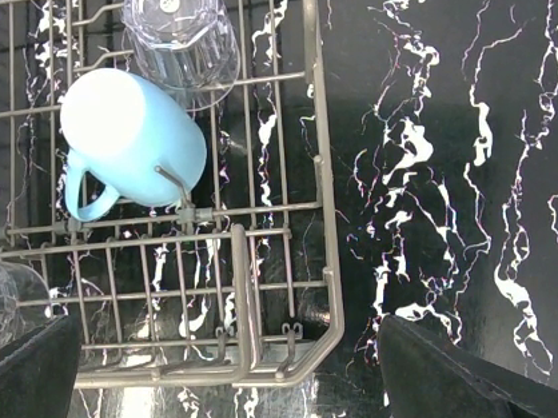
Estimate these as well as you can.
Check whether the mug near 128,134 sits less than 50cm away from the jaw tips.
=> yes
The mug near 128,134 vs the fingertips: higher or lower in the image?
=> higher
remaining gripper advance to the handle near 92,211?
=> 22.2cm
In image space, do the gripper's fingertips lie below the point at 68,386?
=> no
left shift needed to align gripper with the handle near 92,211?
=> yes
